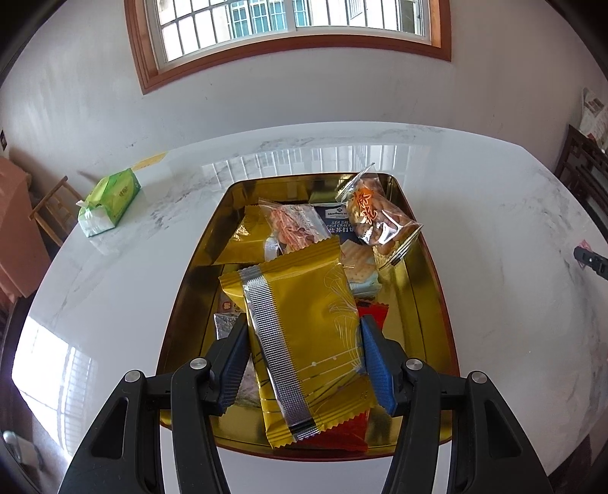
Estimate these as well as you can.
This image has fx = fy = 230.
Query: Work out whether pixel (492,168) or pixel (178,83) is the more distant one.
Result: Pixel (178,83).
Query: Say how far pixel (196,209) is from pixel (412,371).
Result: About 31.9 centimetres.
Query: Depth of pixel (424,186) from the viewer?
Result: About 28.6 centimetres.
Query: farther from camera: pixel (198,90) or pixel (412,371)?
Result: Pixel (198,90).
